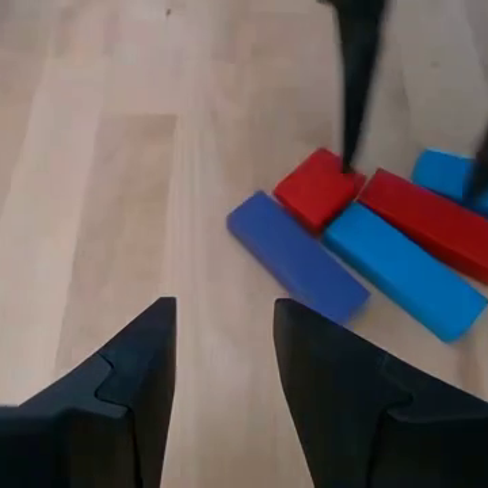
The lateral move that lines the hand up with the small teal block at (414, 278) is 10 cm right.
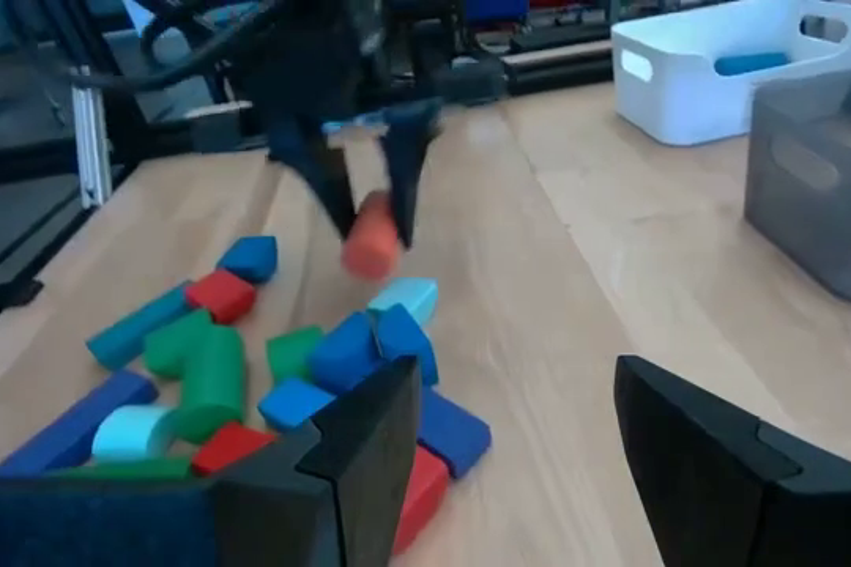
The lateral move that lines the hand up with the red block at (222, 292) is 17 cm left.
